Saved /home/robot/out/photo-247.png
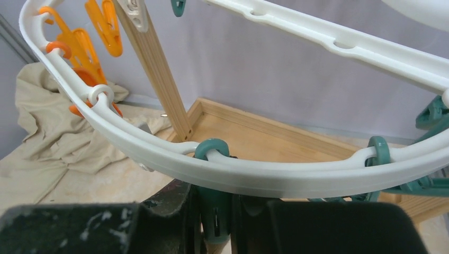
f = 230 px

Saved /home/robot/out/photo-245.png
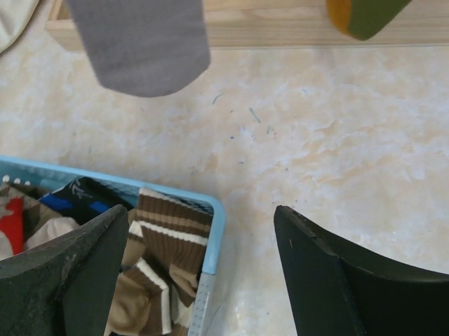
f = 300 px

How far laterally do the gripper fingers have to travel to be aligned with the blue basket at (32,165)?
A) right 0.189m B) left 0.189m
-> B
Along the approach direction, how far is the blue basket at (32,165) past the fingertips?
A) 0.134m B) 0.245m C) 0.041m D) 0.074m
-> A
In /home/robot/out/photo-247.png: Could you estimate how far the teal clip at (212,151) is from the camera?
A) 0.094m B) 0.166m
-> A
